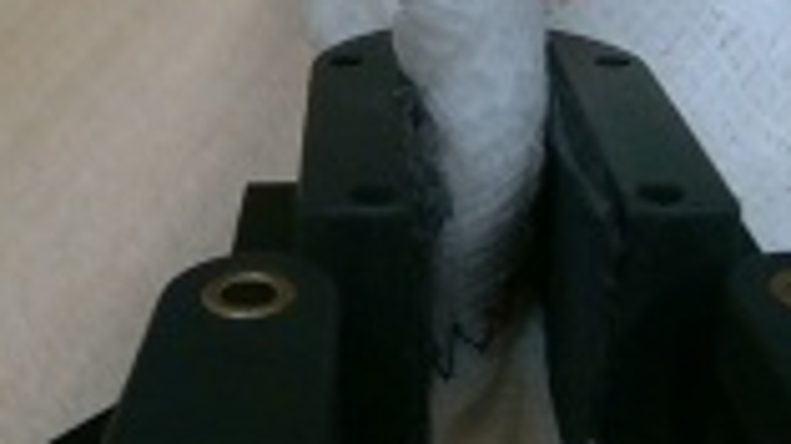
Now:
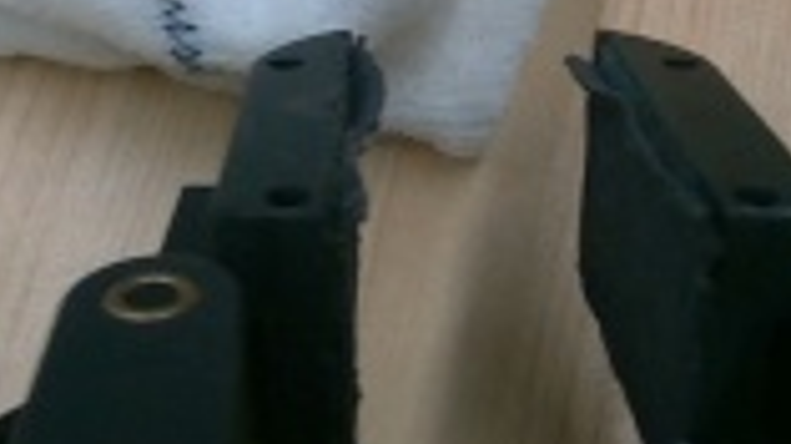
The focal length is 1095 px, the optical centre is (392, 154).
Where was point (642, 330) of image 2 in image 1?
on the gripper
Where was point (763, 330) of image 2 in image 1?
on the gripper
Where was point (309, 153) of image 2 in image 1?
on the gripper
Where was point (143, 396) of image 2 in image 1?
on the gripper
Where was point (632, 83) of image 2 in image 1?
on the gripper
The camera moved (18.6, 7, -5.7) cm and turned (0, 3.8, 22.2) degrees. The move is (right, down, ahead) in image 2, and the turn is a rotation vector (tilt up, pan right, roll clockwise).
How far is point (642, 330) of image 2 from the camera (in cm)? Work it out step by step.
Same point in image 1: it moves with the camera, so can't triangulate
Estimated depth ≈ 8.9 cm
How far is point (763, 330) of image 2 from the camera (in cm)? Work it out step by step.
Same point in image 1: it moves with the camera, so can't triangulate
Estimated depth ≈ 7.7 cm
